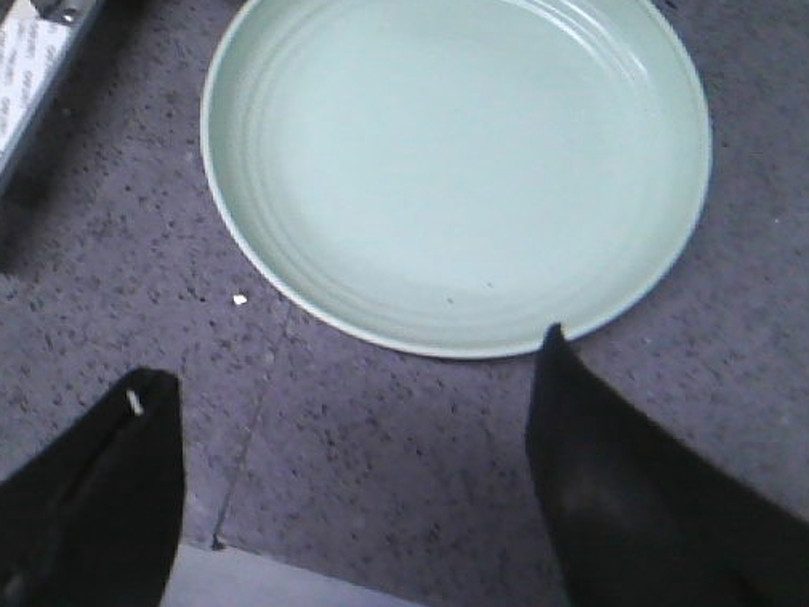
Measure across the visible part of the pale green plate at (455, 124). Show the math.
True size ~ 19.7 cm
Edge pixels: (202, 112), (709, 163)
Size in pixels = sqrt((709 - 202)**2 + (163 - 112)**2) = 510 px
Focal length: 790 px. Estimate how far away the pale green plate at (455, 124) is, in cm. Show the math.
Depth = focal length * true size / size in pixels = 790 * 19.7 / 510 = 30.5 cm
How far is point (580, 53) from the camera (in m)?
0.346
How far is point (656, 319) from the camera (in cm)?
30.7
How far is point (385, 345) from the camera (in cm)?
27.3
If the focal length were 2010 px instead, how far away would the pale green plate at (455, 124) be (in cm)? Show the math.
Depth = focal length * true size / size in pixels = 2010 * 19.7 / 510 = 77.6 cm
